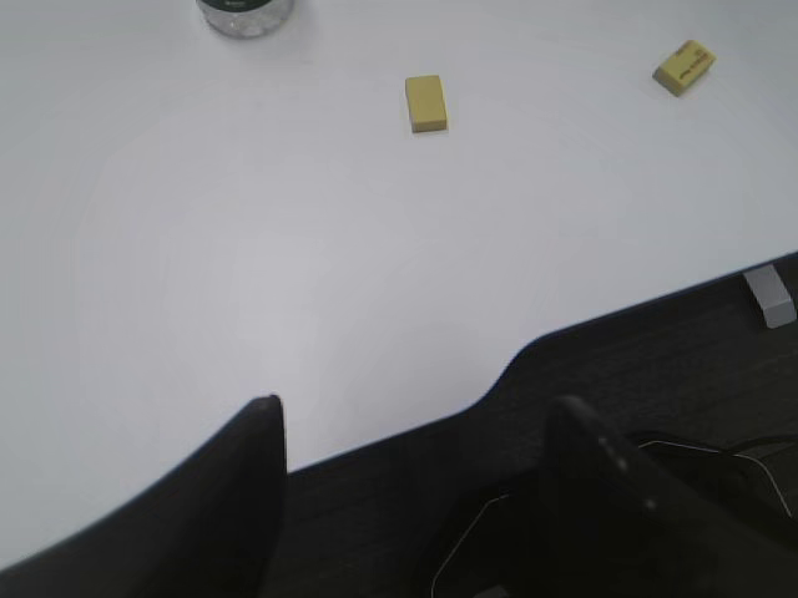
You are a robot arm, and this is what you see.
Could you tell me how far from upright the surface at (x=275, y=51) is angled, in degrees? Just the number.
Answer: 90
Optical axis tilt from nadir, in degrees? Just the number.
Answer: 18
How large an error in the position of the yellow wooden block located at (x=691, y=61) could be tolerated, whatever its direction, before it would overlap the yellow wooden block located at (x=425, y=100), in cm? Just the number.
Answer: 14
